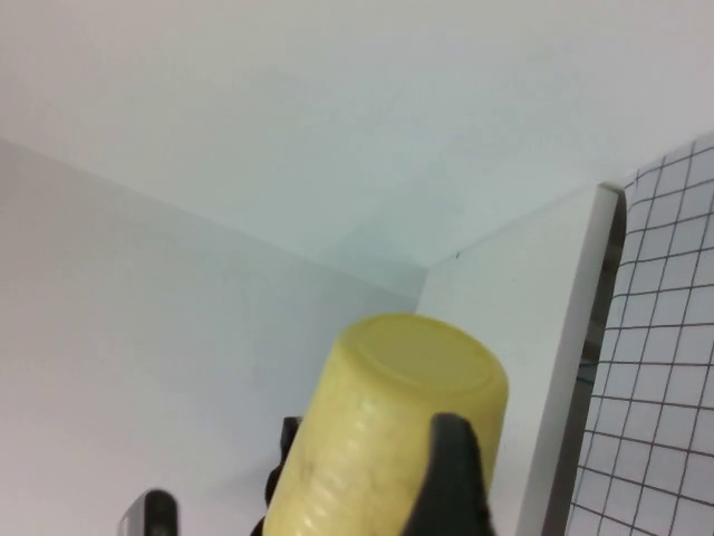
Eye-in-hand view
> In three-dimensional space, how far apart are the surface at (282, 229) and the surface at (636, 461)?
0.838 m
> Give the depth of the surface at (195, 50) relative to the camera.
0.840 m
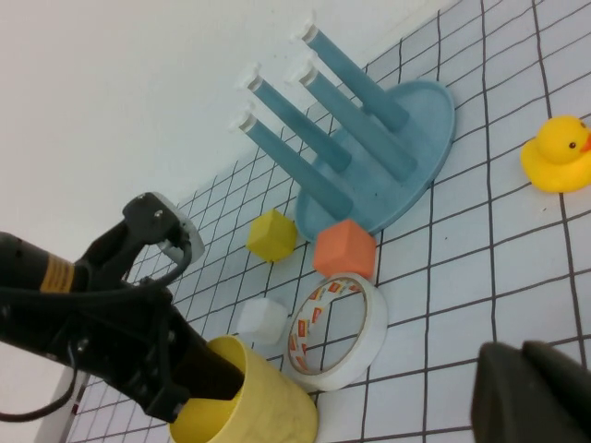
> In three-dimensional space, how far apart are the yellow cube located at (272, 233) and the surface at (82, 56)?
0.329 m
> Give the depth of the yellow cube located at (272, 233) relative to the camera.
0.474 m
